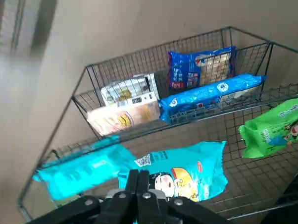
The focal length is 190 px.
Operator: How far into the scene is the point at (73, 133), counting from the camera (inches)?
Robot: 24.9 inches
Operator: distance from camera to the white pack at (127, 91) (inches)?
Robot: 21.0 inches
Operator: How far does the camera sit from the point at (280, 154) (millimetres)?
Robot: 674 millimetres
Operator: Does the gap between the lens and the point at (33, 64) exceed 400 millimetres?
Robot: yes
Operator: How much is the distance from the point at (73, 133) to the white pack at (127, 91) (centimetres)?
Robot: 25.0 centimetres
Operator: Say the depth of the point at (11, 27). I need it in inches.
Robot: 20.7 inches
